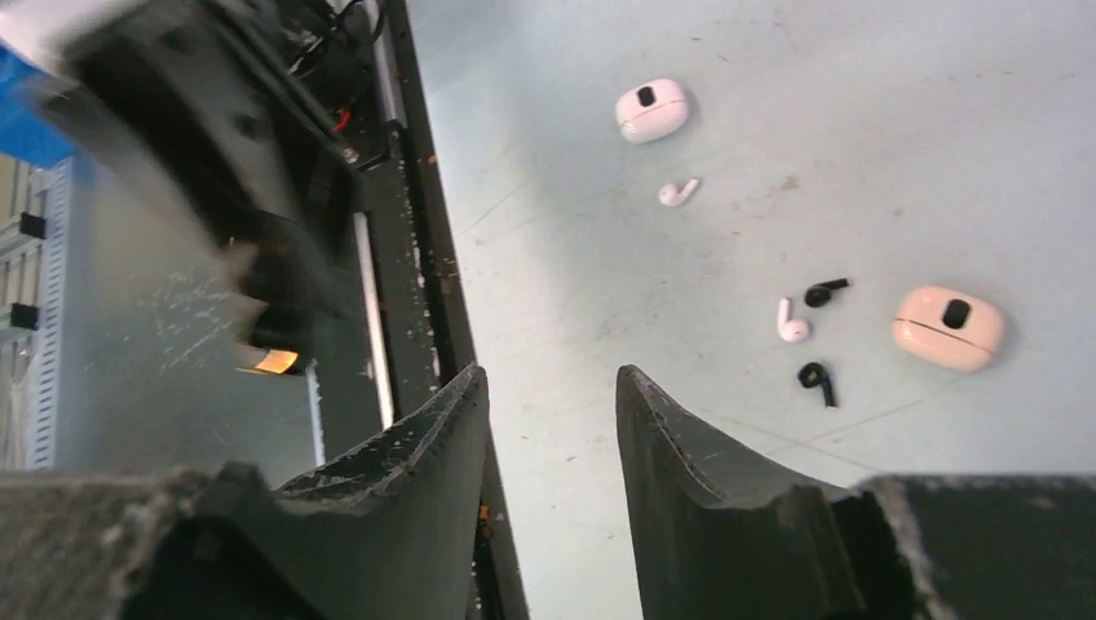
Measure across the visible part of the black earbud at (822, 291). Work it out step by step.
Actual size: about 2.8 cm
Opposite edges: (806, 305), (838, 279)
Size in the image = sqrt((838 - 806)^2 + (305 - 279)^2) = 41 px
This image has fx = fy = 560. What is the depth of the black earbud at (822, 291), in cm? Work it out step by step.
Depth = focal length * actual size / size in the image = 560 * 2.8 / 41 = 38.2 cm
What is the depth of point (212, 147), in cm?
22.7
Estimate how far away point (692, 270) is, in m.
0.41
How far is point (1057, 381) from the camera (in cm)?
31.9
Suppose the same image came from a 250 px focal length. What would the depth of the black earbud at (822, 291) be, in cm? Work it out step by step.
Depth = focal length * actual size / size in the image = 250 * 2.8 / 41 = 17.1 cm
